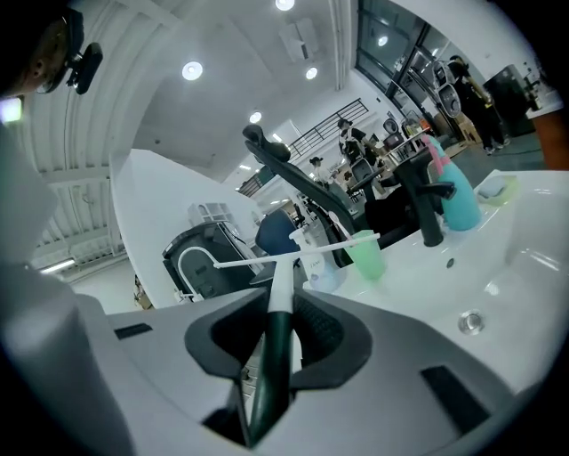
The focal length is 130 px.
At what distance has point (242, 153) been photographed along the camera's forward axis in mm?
5632

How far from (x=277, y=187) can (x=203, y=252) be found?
5076 mm

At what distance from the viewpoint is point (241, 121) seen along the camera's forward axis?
416.2 cm

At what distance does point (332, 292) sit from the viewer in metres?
0.278

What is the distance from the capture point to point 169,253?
91.8 centimetres

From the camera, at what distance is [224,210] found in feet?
9.601

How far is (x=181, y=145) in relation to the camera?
368.1 cm

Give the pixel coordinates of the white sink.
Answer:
(498, 266)

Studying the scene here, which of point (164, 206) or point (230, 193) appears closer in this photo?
point (164, 206)

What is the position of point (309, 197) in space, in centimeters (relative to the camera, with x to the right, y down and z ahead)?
(8.5, -8.9, 42.4)

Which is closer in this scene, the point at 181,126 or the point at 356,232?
the point at 356,232

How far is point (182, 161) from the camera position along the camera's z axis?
4.267 metres

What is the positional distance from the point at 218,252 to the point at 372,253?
3.436 ft

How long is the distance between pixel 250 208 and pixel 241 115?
3453 millimetres

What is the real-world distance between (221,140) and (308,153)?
11.400 ft

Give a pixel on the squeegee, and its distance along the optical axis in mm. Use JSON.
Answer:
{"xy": [287, 266], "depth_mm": 132}

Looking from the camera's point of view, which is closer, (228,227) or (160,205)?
(228,227)

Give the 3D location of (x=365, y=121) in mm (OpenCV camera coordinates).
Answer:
(3168, -3977, 3939)

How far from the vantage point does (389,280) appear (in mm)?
204
